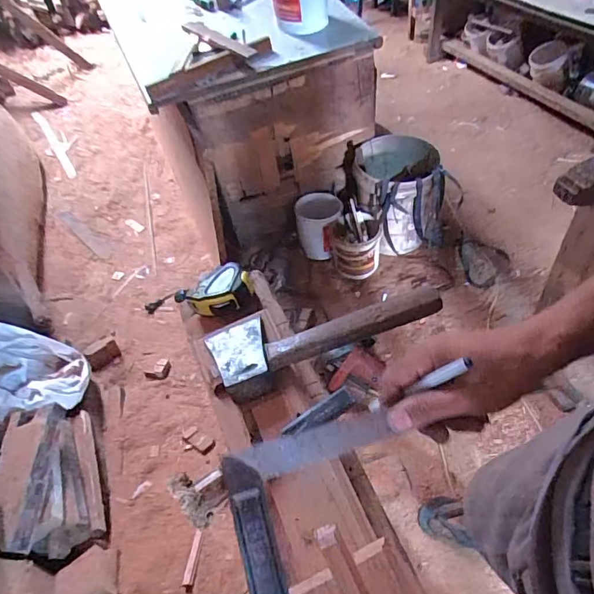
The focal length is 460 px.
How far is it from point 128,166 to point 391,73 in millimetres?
1470

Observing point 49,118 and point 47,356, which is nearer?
point 47,356

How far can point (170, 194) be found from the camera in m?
2.17

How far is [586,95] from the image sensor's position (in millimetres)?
1922

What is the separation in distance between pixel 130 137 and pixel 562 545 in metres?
2.39

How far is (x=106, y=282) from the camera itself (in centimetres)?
187.4

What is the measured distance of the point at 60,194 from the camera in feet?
7.00

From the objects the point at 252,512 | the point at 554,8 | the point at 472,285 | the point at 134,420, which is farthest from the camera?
the point at 554,8

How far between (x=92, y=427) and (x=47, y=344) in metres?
0.28

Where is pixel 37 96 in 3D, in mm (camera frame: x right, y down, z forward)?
(-1231, -955, 2464)

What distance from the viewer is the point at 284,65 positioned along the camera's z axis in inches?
54.82

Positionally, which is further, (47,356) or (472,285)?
(472,285)

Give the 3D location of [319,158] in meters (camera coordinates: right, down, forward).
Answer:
(0.092, -0.487, 1.683)

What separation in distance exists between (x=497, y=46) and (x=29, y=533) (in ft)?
8.25

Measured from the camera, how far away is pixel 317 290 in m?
1.69

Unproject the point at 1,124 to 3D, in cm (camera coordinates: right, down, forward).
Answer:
(-115.6, -67.6, 203.6)

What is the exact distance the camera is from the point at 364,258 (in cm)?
165.1

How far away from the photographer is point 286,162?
1638mm

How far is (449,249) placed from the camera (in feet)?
5.62

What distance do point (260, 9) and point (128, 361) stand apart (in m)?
1.21

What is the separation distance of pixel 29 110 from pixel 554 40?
7.911 feet

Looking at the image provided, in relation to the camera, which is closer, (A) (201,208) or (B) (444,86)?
(A) (201,208)

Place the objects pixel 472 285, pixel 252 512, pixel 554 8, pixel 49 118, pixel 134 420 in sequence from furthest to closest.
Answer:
pixel 49 118 > pixel 554 8 > pixel 472 285 > pixel 134 420 > pixel 252 512
